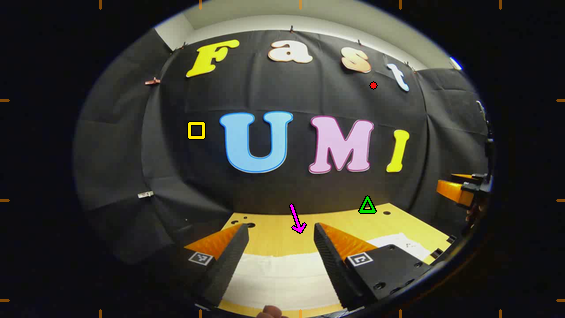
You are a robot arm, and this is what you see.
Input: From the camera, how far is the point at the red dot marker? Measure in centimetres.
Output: 53.6 cm.
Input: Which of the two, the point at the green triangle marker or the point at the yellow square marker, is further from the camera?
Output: The point at the green triangle marker.
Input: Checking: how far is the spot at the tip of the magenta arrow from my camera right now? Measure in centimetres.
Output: 62.9 cm.
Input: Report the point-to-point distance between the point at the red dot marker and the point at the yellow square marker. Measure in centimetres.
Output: 95.8 cm.
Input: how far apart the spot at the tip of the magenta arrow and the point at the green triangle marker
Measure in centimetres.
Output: 50.0 cm.
